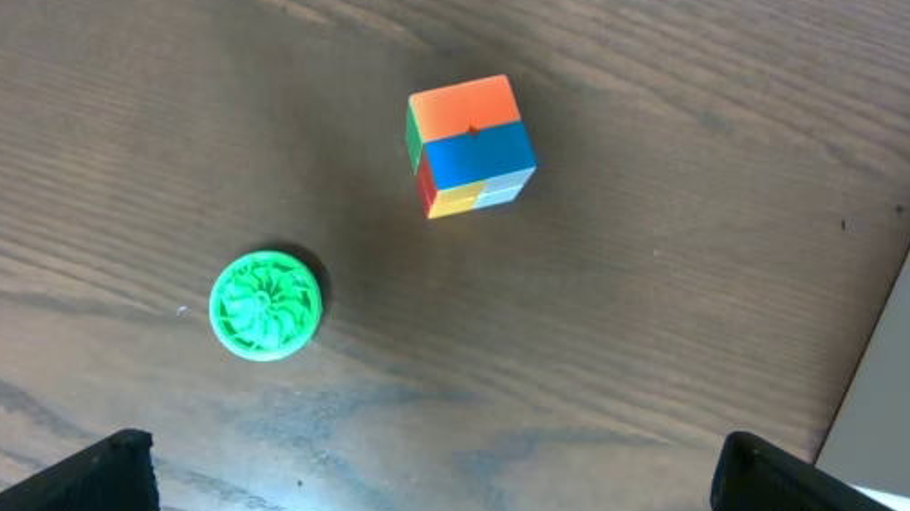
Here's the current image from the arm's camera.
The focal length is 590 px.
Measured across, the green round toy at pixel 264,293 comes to 51mm.
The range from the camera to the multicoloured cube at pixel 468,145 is 272mm.
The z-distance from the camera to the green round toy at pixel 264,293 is 274mm.
